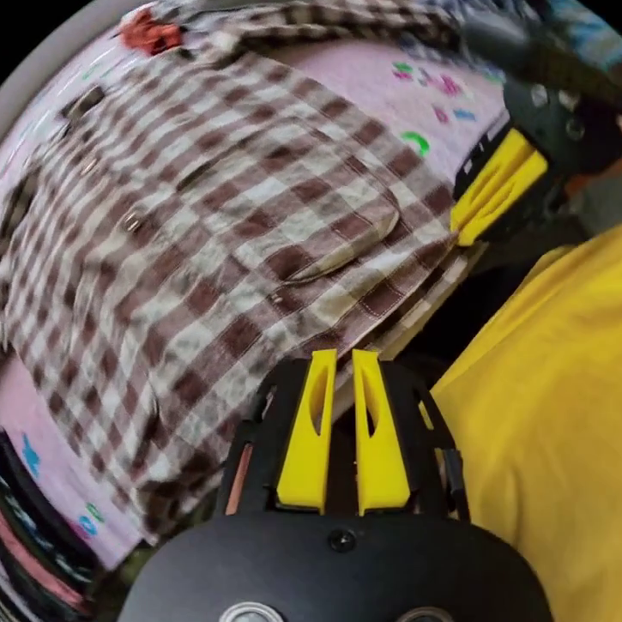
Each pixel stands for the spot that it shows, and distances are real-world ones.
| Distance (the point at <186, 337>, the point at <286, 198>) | 19.2 cm. |
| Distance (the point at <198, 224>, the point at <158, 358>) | 16.1 cm. |
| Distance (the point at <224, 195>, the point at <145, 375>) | 23.1 cm. |
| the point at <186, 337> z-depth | 24.1 cm. |
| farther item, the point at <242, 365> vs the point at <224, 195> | The point at <224, 195>. |
